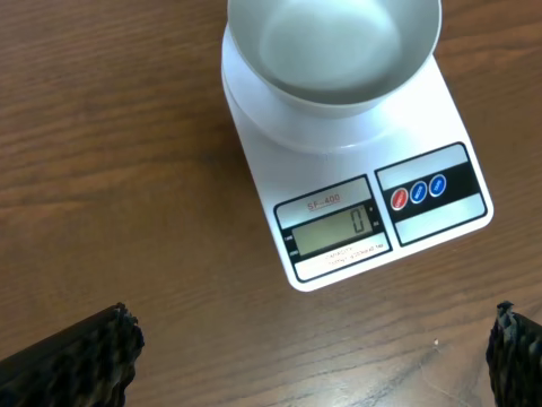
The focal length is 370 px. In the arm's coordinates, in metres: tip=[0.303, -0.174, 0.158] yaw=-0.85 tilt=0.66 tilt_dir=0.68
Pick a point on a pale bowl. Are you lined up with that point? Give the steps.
Pale bowl: at (334, 51)
Where the gripper would land if it went straight down: (306, 299)
Error right in the image ≈ 0.015 m
Error up in the image ≈ 0.163 m
Image right, in the arm's axes = (cos(yaw), sin(yaw)) = (cos(-0.85), sin(-0.85)) = (0.660, -0.751)
Image up, in the arm's axes = (-sin(yaw), cos(yaw)) = (0.751, 0.660)
Move = error right * image right + error up * image up = 0.015 * (0.660, -0.751) + 0.163 * (0.751, 0.660) = (0.132, 0.096) m
New position = tip + move = (0.303, -0.174) + (0.132, 0.096) = (0.435, -0.078) m
Length of the move = sqrt(0.132^2 + 0.096^2) = 0.163 m
Lined up (within 0.02 m)? 0.163 >= 0.02, so no
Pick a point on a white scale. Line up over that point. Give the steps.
White scale: at (418, 129)
Where the gripper would land if it went straight down: (306, 299)
Error right in the image ≈ 0.075 m
Error up in the image ≈ 0.118 m
Image right, in the arm's axes = (cos(yaw), sin(yaw)) = (cos(-0.85), sin(-0.85)) = (0.660, -0.751)
Image up, in the arm's axes = (-sin(yaw), cos(yaw)) = (0.751, 0.660)
Move = error right * image right + error up * image up = 0.075 * (0.660, -0.751) + 0.118 * (0.751, 0.660) = (0.138, 0.022) m
New position = tip + move = (0.303, -0.174) + (0.138, 0.022) = (0.441, -0.152) m
Length of the move = sqrt(0.138^2 + 0.022^2) = 0.140 m
Lined up before moving (within 0.02 m)? 0.140 >= 0.02, so no
